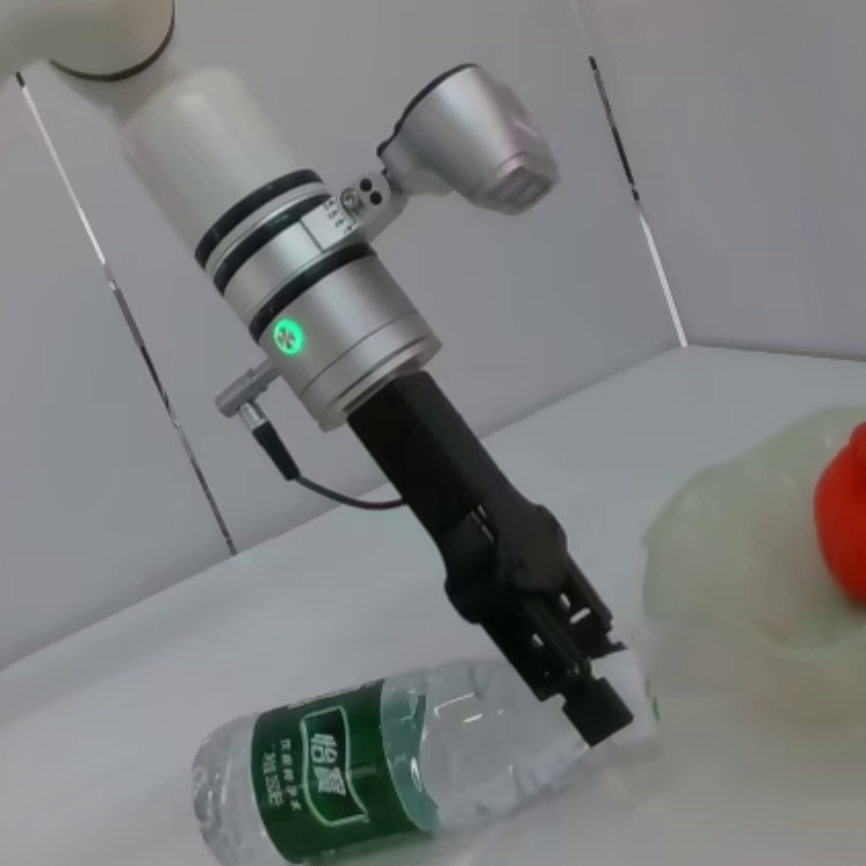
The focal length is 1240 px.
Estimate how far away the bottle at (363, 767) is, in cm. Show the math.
Real size: about 14.8 cm
Edges: (193, 806), (566, 721)
Apparent size = sqrt((566 - 193)^2 + (806 - 721)^2) = 383 px
Distance = focal length * real size / apparent size = 1240 * 14.8 / 383 = 47.9 cm
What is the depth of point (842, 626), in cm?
51.1
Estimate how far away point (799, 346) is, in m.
0.883
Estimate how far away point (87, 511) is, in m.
0.903
